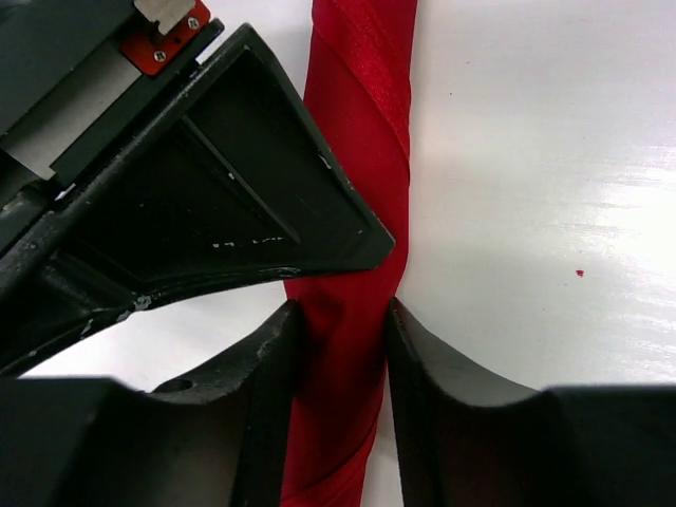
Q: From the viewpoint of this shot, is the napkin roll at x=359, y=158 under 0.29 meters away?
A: Yes
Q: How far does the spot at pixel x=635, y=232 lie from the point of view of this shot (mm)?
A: 118 millimeters
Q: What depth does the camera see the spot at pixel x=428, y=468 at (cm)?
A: 8 centimeters
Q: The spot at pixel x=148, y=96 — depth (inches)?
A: 3 inches
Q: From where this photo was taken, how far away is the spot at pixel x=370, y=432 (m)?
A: 0.14 meters
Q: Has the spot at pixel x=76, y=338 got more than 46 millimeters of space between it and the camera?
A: Yes
